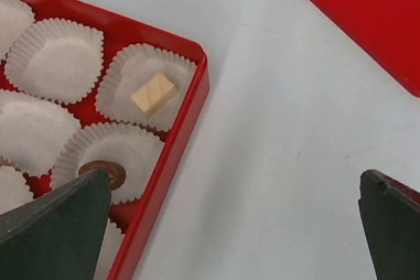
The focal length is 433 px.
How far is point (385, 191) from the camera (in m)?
0.124
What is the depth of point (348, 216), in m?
0.343
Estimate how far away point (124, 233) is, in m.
0.323
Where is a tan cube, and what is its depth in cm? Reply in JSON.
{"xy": [152, 93], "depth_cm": 34.9}
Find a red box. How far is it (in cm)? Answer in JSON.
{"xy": [174, 151], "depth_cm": 31.9}
